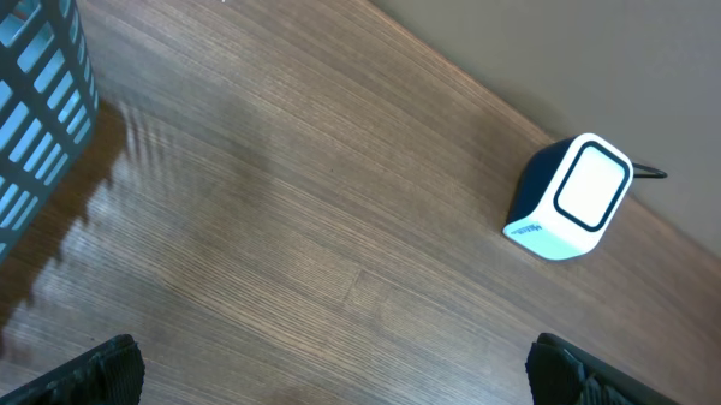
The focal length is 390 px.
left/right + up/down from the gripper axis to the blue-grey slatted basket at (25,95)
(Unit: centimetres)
16.3 centimetres left / 4.1 centimetres up.
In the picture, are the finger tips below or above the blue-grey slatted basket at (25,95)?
Below.
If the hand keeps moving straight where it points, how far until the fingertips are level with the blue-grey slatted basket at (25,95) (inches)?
5.4 inches.
